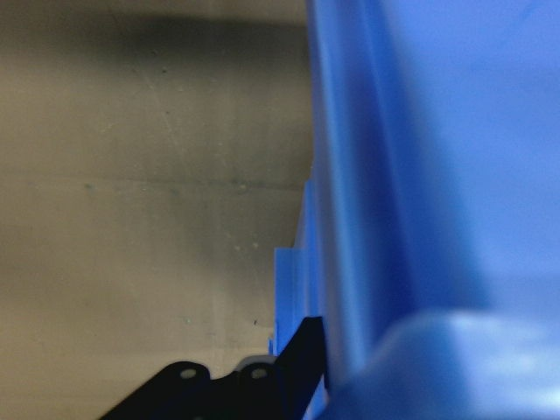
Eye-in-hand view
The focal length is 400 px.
- camera-to-pixel (136,182) distance: 28.2 cm
- distance from camera to pixel (81,87): 24.9 cm
- pixel (212,82) depth from viewpoint: 25.1 cm
- distance camera to pixel (241,178): 28.4 cm
